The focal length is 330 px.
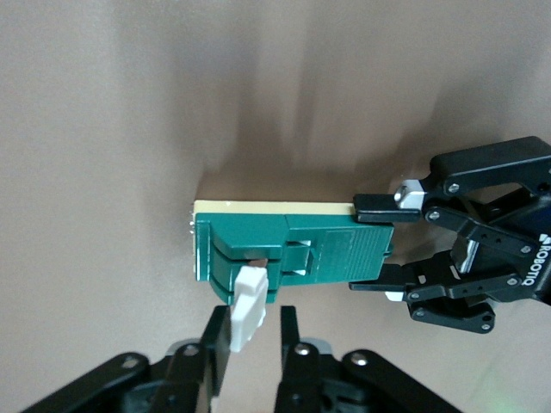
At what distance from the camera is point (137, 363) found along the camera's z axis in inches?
4.32

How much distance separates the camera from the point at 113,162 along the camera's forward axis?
18.2 cm

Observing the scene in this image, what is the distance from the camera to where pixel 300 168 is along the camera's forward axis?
20.2cm

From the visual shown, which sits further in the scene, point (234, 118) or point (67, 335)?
point (67, 335)

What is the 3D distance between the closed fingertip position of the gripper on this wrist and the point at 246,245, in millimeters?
41

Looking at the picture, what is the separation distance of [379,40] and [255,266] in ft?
0.442

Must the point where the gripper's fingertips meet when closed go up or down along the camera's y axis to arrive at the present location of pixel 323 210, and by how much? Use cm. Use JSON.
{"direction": "up", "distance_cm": 5.8}

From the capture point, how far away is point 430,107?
0.197m

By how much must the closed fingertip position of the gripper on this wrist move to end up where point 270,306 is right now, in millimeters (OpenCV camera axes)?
(6, 16, 92)

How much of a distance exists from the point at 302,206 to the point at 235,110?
0.070 m

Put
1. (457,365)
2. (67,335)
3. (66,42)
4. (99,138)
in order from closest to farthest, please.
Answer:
(66,42)
(99,138)
(67,335)
(457,365)

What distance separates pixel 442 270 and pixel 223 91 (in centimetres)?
18.0

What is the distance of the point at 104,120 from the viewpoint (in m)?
0.171

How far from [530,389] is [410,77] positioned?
0.420 metres

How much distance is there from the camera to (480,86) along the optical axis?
0.643 ft

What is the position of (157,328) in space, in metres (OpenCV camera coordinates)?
(-0.090, 0.089, 0.246)

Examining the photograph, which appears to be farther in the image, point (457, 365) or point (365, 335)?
point (457, 365)

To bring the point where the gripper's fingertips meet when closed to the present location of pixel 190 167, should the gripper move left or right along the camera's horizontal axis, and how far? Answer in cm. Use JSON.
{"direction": "left", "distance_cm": 3.9}

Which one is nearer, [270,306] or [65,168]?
[65,168]

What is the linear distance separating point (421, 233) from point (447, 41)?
12.9 centimetres

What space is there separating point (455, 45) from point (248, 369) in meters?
0.281

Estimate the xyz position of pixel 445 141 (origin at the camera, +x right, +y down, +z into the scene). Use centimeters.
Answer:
(10.7, -4.2, 21.0)

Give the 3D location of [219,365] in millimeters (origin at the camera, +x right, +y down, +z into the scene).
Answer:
(-23, 64, 135)

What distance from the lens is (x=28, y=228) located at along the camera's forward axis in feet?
0.631

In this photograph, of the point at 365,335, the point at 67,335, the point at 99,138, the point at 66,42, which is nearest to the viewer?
the point at 66,42

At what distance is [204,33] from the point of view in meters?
0.159

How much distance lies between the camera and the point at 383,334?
0.296m
